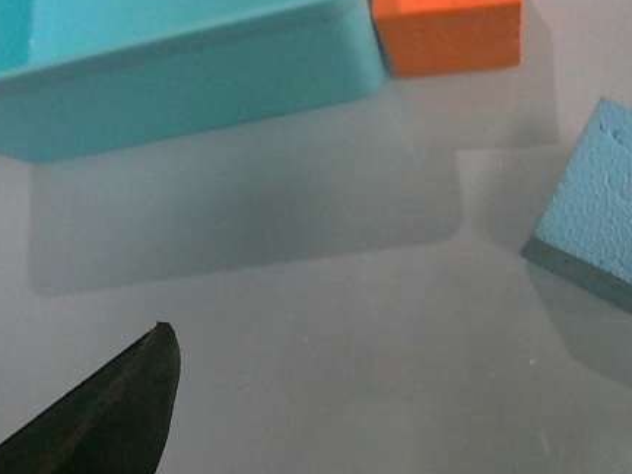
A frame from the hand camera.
Query: Where along the depth axis is point column 76, row 340, counting from the camera?
Options: 32.7 cm | 52.0 cm
Result: 32.7 cm
Query: When you look at this photo, can you tell me which of the two, point column 285, row 347 or point column 402, row 28, is positioned farther away from the camera that took it?
Options: point column 285, row 347 | point column 402, row 28
Result: point column 285, row 347
Query: Roughly how far is point column 402, row 28 from point column 518, row 254 in the actual scene?
Options: 23.3 cm | 5.5 cm | 48.0 cm | 11.3 cm
Result: 11.3 cm
Query: Could you tell me how far apart point column 320, row 272 and point column 76, row 340 really are?
Options: 14.3 cm | 33.3 cm | 21.8 cm | 9.4 cm
Result: 14.3 cm
